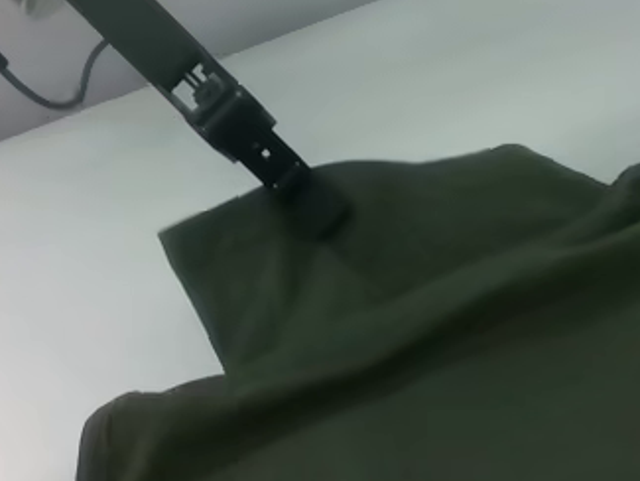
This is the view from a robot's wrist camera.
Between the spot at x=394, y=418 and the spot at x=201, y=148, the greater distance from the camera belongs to the spot at x=201, y=148.
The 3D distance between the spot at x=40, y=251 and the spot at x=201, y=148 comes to four inches.
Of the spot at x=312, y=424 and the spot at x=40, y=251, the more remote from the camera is the spot at x=40, y=251.
